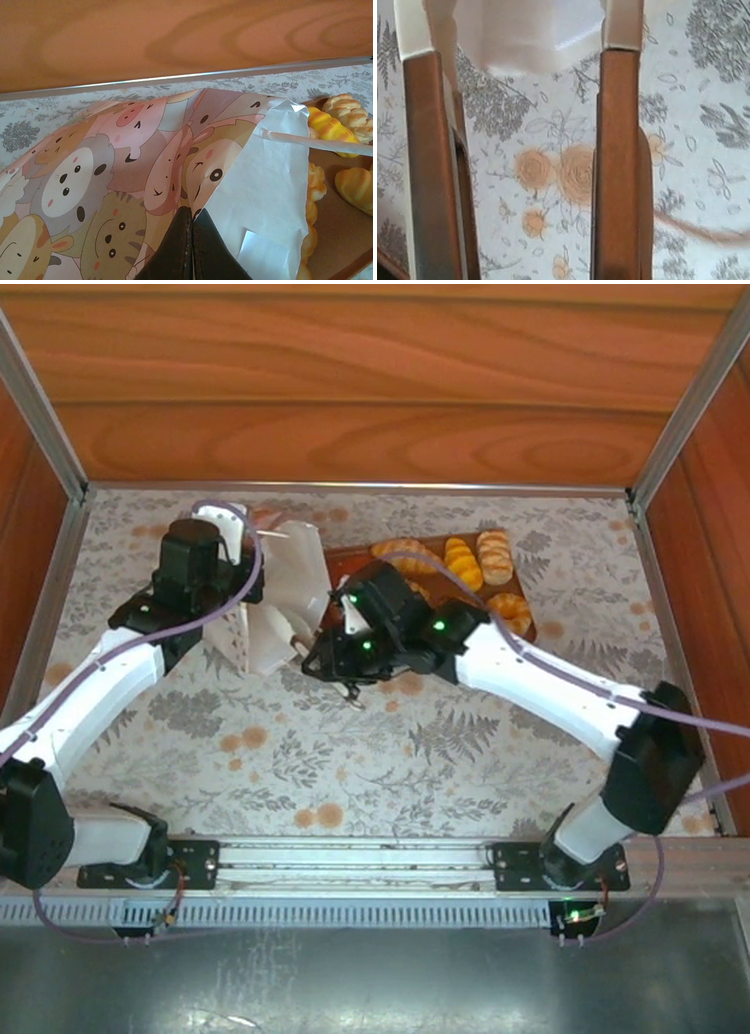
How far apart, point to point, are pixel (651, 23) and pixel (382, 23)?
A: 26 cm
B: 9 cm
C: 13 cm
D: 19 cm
A
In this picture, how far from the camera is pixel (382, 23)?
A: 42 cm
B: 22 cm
A
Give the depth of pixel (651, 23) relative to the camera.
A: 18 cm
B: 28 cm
B
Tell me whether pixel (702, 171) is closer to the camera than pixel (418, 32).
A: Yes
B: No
B
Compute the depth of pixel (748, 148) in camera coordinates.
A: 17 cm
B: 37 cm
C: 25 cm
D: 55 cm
C
